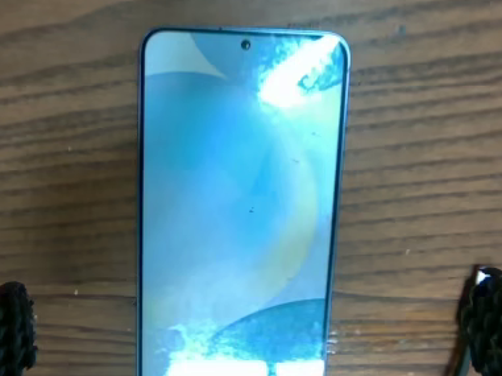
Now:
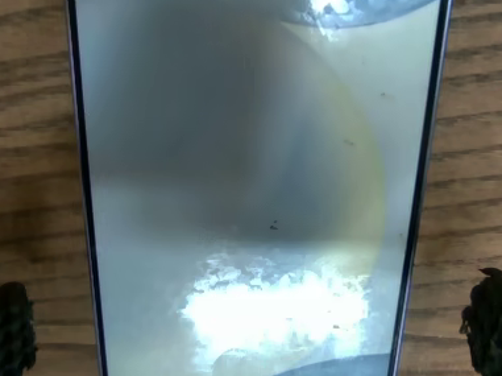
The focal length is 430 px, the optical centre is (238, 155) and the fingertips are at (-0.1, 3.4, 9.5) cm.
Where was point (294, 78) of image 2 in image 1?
[264, 123]
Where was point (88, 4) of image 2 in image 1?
[152, 79]
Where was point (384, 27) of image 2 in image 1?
[312, 96]
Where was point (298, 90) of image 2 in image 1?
[266, 129]
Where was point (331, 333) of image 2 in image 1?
[286, 283]
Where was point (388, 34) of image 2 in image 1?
[314, 101]
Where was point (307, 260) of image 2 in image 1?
[271, 233]
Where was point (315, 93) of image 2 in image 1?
[276, 131]
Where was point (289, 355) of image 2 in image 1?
[260, 299]
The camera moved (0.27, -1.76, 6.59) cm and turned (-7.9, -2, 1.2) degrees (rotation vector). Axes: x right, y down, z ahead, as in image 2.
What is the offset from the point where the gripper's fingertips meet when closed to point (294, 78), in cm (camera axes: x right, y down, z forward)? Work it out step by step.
Same point in image 1: (264, 123)
Lens distortion: small
With the camera's turn undone = (264, 123) rotated by (7.9, 2, -1.2) degrees = (278, 61)
Disparity in y = 61 - 78 = -17 px
Pixels from centre = 61 - 155 = -94 px
Depth = (focal length × move down - pixels from centre × move ahead) / disparity = (430 × (-1.76) - (-94) × 6.59) / (-17) = (-756.8 - (-619.46)) / (-17) = -137.34 / (-17) = 8.1 cm
Right of the camera = (x - centre x) × depth / focal length = (294 - 238) × 8.1 / 430 = 1.1 cm
Down from the camera = (y - centre y) × depth / focal length = (78 - 155) × 8.1 / 430 = -1.5 cm
Offset = (right, down, depth) - fingertips = (1.1, -1.5, 8.1) - (-0.1, 3.4, 9.5) = (1.2, -4.9, -1.4) cm
Would closing now pinch that exact spot? no
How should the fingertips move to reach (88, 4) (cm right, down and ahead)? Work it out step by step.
Same point in image 1: (152, 79)
Lens distortion: small
With the camera's turn undone = (152, 79) rotated by (7.9, 2, -1.2) degrees = (163, 18)
Disparity in x = 163 - 88 = 75 px
Pixels from centre = 163 - 238 = -75 px
Depth = (focal length × move right - pixels from centre × move ahead) / disparity = (430 × 0.27 - (-75) × 6.59) / 75 = (116.1 - (-494.25)) / 75 = 610.35 / 75 = 8.1 cm
Right of the camera = (x - centre x) × depth / focal length = (88 - 238) × 8.1 / 430 = -2.8 cm
Down from the camera = (y - centre y) × depth / focal length = (4 - 155) × 8.1 / 430 = -2.8 cm
Offset = (right, down, depth) - fingertips = (-2.8, -2.8, 8.1) - (-0.1, 3.4, 9.5) = (-2.7, -6.2, -1.4) cm
Would closing now pinch that exact spot? no
